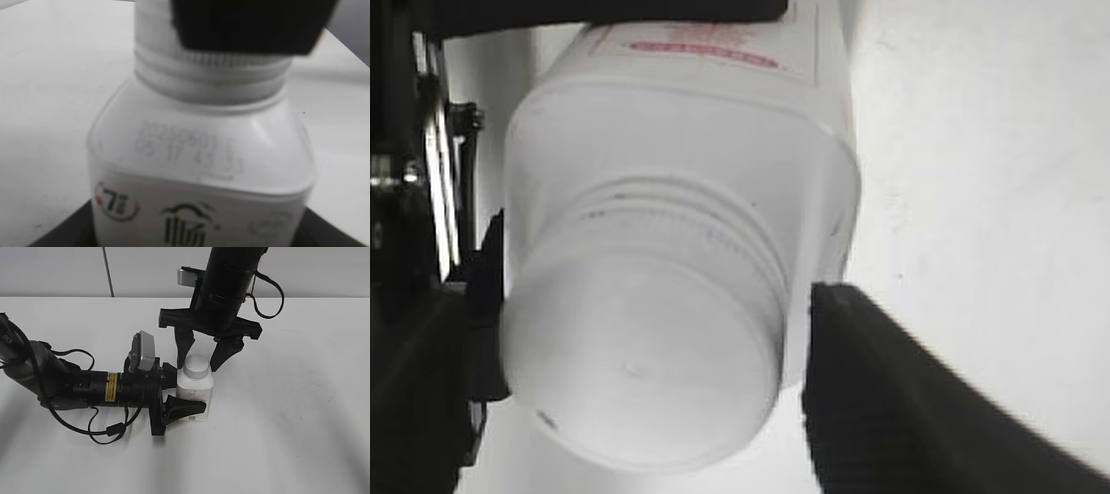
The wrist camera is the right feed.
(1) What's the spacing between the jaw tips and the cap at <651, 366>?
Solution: 0.6 cm
